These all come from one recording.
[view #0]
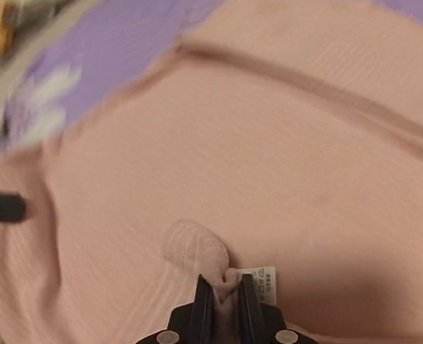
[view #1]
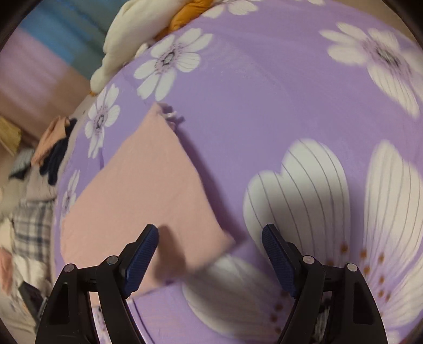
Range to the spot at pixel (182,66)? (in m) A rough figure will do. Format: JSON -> {"estimate_m": 0.28}
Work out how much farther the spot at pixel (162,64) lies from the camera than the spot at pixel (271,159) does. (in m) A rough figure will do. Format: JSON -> {"estimate_m": 0.21}
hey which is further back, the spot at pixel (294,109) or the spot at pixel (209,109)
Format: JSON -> {"estimate": "spot at pixel (209,109)"}
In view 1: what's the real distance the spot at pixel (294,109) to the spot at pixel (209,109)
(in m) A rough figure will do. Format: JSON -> {"estimate_m": 0.10}
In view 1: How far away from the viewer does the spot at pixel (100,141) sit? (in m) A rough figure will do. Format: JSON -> {"estimate_m": 0.39}
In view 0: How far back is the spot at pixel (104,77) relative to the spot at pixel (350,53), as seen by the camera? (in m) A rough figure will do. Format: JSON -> {"estimate_m": 0.11}
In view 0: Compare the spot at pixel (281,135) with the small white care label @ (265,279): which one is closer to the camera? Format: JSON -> {"estimate": "small white care label @ (265,279)"}
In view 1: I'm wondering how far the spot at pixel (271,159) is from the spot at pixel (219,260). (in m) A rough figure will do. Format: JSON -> {"estimate_m": 0.09}
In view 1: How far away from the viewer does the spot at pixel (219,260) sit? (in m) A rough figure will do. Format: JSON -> {"estimate_m": 0.11}
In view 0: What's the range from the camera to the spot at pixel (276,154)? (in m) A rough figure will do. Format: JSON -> {"estimate_m": 0.18}
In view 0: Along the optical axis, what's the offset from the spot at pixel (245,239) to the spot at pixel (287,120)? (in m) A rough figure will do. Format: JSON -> {"estimate_m": 0.04}
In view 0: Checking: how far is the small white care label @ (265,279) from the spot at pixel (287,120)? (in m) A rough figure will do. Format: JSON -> {"estimate_m": 0.11}
